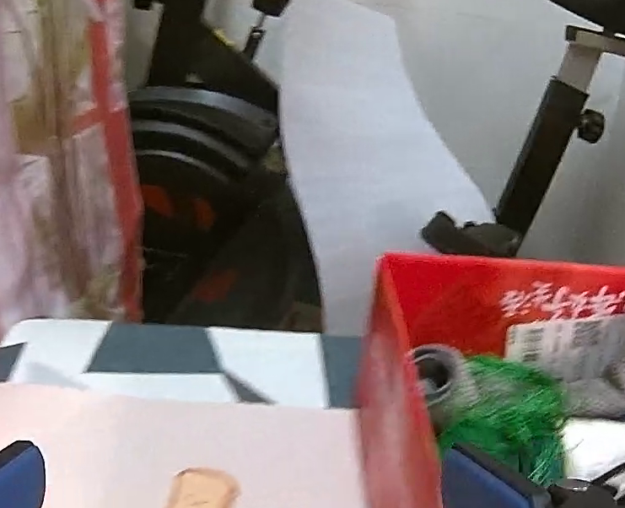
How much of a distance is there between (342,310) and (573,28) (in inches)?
21.92

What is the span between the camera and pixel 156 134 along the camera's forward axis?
91.1 centimetres

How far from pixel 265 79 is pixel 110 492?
0.67 meters

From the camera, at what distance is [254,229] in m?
0.98

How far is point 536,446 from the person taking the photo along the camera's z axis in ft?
1.25

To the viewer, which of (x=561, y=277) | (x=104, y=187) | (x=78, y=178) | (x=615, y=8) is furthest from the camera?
(x=615, y=8)

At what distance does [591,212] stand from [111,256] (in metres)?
1.04

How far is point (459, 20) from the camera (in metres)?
1.11

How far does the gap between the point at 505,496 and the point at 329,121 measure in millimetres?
851

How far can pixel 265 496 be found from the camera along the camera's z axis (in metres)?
0.39

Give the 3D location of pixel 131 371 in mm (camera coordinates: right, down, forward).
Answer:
(-144, 93, 483)

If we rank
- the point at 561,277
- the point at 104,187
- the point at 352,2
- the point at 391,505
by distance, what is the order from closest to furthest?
1. the point at 391,505
2. the point at 561,277
3. the point at 104,187
4. the point at 352,2

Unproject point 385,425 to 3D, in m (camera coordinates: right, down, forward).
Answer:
(0.043, 0.099, 0.357)

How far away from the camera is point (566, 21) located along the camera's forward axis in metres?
1.10

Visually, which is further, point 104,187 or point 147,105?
point 147,105

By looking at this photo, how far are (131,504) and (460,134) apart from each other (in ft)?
3.31

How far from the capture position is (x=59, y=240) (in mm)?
616

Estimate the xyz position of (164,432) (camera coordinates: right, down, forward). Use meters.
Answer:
(-0.104, 0.126, 0.427)

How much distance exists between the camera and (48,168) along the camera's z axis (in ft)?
1.87

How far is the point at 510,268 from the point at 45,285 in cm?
43.5

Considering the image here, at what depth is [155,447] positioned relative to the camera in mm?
413

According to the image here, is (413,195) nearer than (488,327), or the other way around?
(488,327)

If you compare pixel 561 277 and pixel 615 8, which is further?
pixel 615 8
